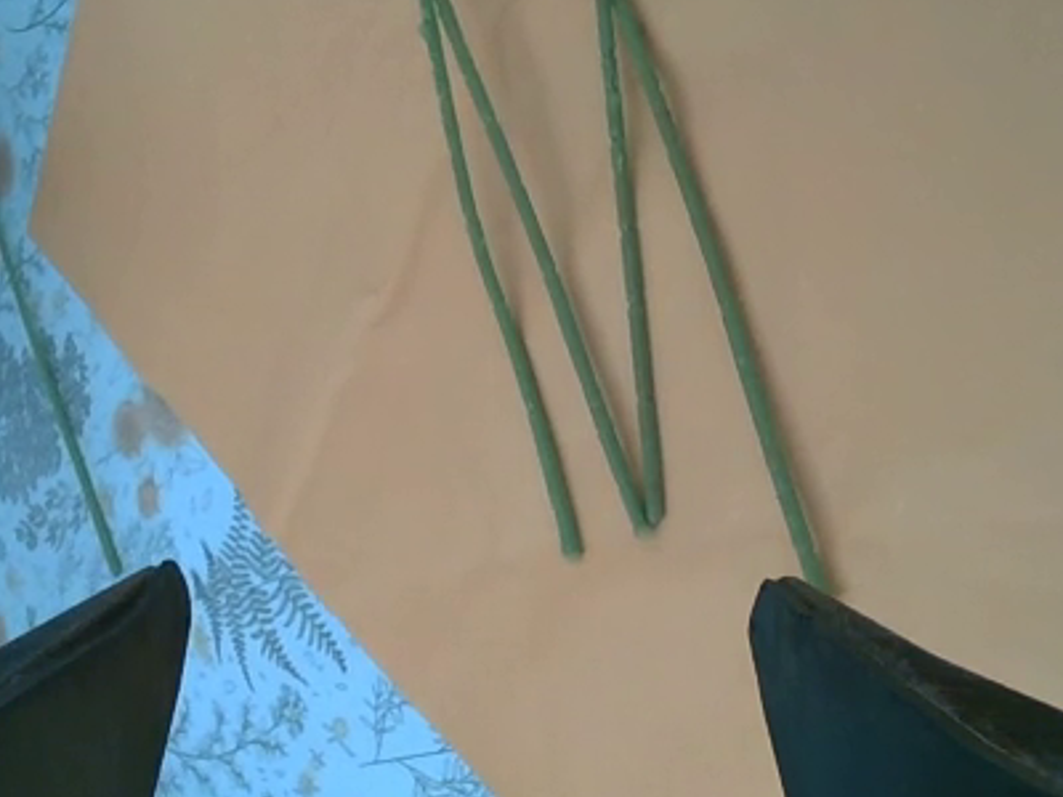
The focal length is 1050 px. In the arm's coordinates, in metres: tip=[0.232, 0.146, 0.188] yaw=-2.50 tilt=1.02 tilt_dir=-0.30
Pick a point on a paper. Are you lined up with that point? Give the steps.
Paper: at (995, 81)
Spot straight below the gripper: (934, 484)
Gap right in the picture ≈ 0.011 m
Gap up in the picture ≈ 0.102 m
Picture right, in the arm's axes = (cos(yaw), sin(yaw)) = (cos(-2.50), sin(-2.50)) = (-0.801, -0.598)
Picture up, in the arm's axes = (-sin(yaw), cos(yaw)) = (0.598, -0.801)
Move = gap right × picture right + gap up × picture up = 0.011 × (-0.801, -0.598) + 0.102 × (0.598, -0.801) = (0.052, -0.088) m
Goal = tip + move = (0.232, 0.146) + (0.052, -0.088) = (0.284, 0.058) m
Distance to move = √(0.052² + (-0.088)²) = 0.102 m
Lined up (within 0.02 m)? 0.102 ≥ 0.02, so no
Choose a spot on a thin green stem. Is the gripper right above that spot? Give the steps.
Thin green stem: at (758, 402)
Spot straight below the gripper: (934, 484)
Gap right in the picture ≈ -0.049 m
Gap up in the picture ≈ 0.021 m
Picture right, in the arm's axes = (cos(yaw), sin(yaw)) = (cos(-2.50), sin(-2.50)) = (-0.801, -0.598)
Picture up, in the arm's axes = (-sin(yaw), cos(yaw)) = (0.598, -0.801)
Move = gap right × picture right + gap up × picture up = -0.049 × (-0.801, -0.598) + 0.021 × (0.598, -0.801) = (0.052, 0.012) m
Goal = tip + move = (0.232, 0.146) + (0.052, 0.012) = (0.284, 0.158) m
Distance to move = √(0.052² + 0.012²) = 0.053 m
Lined up (within 0.02 m)? 0.053 ≥ 0.02, so no
